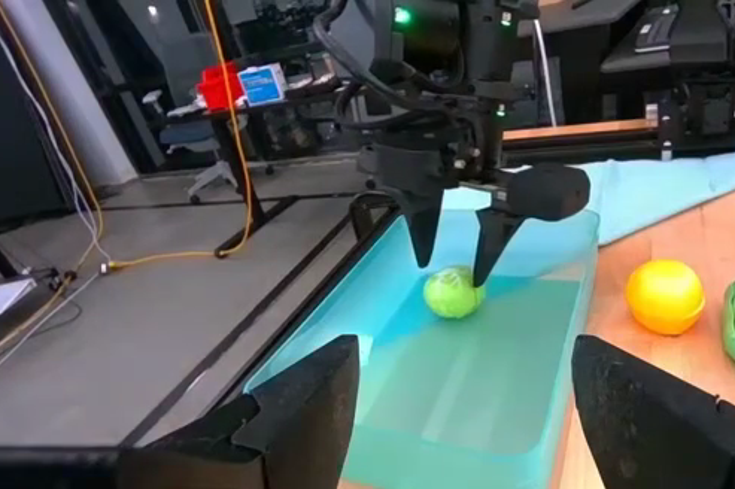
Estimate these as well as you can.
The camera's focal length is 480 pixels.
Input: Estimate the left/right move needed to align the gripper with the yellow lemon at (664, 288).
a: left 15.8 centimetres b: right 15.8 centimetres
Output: b
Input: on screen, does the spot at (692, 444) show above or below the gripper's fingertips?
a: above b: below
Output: b
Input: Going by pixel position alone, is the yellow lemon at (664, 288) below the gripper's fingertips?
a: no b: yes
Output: a
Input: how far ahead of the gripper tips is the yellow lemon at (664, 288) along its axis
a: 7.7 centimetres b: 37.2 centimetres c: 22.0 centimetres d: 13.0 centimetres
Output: c
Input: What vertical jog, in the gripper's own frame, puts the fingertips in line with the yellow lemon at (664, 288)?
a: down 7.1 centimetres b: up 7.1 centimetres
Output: a
